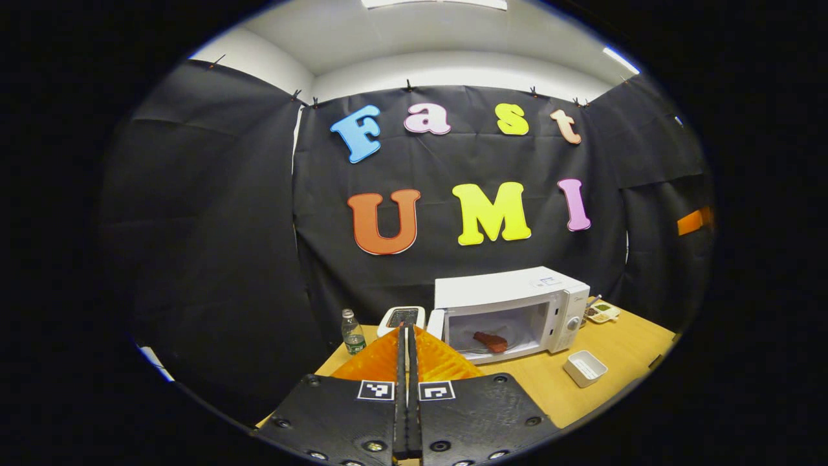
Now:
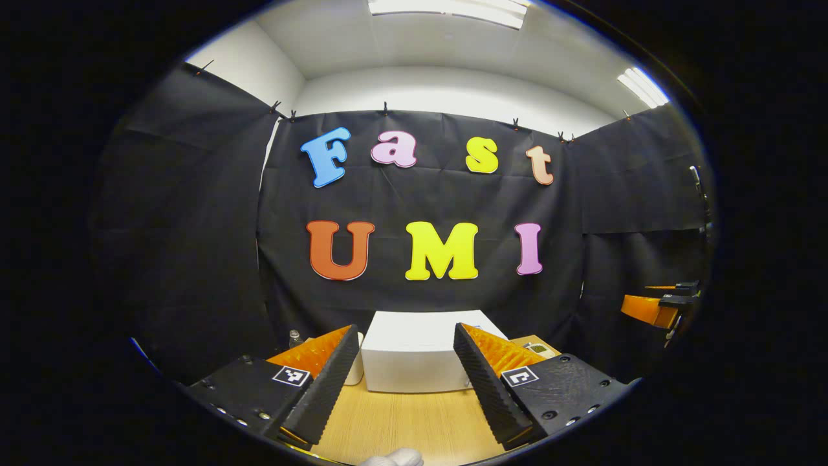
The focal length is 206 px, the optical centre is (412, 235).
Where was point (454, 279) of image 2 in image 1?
[508, 241]
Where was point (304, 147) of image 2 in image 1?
[334, 128]
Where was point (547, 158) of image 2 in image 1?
[570, 120]
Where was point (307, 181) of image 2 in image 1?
[342, 158]
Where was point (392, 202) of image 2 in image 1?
[434, 168]
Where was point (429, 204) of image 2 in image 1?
[470, 167]
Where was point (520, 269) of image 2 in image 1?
[570, 225]
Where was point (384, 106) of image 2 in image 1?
[407, 83]
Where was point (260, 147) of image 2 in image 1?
[287, 132]
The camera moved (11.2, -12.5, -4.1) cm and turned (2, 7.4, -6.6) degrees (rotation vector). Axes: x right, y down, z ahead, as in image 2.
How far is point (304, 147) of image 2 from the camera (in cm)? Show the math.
Match in image 1: (334, 128)
Lens distortion: too large to triangulate
Depth by eye: about 84.5 cm
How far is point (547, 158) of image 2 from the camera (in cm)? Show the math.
Match in image 1: (570, 120)
Lens distortion: too large to triangulate
Depth by eye: about 93.9 cm
